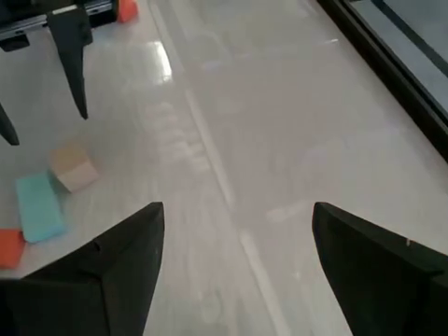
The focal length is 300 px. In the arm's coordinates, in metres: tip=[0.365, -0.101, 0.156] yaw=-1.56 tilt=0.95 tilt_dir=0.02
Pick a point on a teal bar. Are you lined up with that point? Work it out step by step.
Teal bar: pixel (40, 207)
Where the gripper would land if it went straight down: (220, 301)
Error right in the picture ≈ -0.157 m
Error up in the picture ≈ 0.071 m
Picture right, in the arm's axes = (cos(yaw), sin(yaw)) = (cos(-1.56), sin(-1.56)) = (0.011, -1.000)
Picture up, in the arm's axes = (-sin(yaw), cos(yaw)) = (1.000, 0.011)
Move = error right · picture right + error up · picture up = -0.157 · (0.011, -1.000) + 0.071 · (1.000, 0.011) = (0.069, 0.158) m
Goal = tip + move = (0.365, -0.101) + (0.069, 0.158) = (0.434, 0.057) m
Distance to move = √(0.069² + 0.158²) = 0.172 m
Lined up (within 0.02 m)? 0.172 ≥ 0.02, so no
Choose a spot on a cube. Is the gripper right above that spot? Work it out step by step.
Cube: pixel (72, 170)
Where the gripper would land if it went straight down: (220, 301)
Error right in the picture ≈ -0.130 m
Error up in the picture ≈ 0.099 m
Picture right, in the arm's axes = (cos(yaw), sin(yaw)) = (cos(-1.56), sin(-1.56)) = (0.011, -1.000)
Picture up, in the arm's axes = (-sin(yaw), cos(yaw)) = (1.000, 0.011)
Move = error right · picture right + error up · picture up = -0.130 · (0.011, -1.000) + 0.099 · (1.000, 0.011) = (0.098, 0.131) m
Goal = tip + move = (0.365, -0.101) + (0.098, 0.131) = (0.463, 0.030) m
Distance to move = √(0.098² + 0.131²) = 0.164 m
Lined up (within 0.02 m)? 0.164 ≥ 0.02, so no
